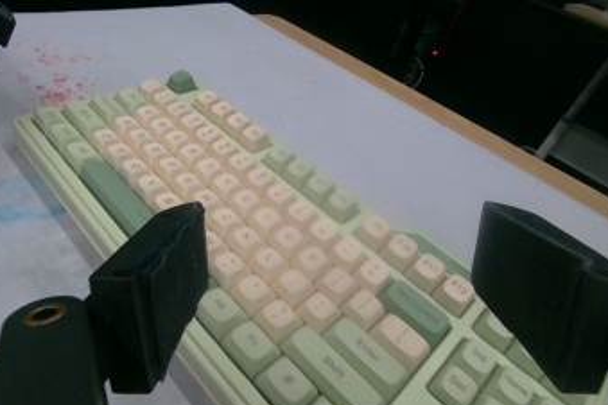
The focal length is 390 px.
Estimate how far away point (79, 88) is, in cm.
34.5
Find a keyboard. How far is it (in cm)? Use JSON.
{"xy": [345, 336], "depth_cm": 18.4}
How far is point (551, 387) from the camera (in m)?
0.186
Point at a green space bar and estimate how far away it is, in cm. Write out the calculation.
Pixel: (115, 196)
Edge pixels: (103, 203), (125, 183)
Size in the image = sqrt((125 - 103)^2 + (203 - 183)^2) = 30 px
Physical size ≈ 1.7 cm
Depth = focal length * physical size / size in the image = 390 * 1.7 / 30 = 22.1 cm
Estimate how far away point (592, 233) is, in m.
0.349
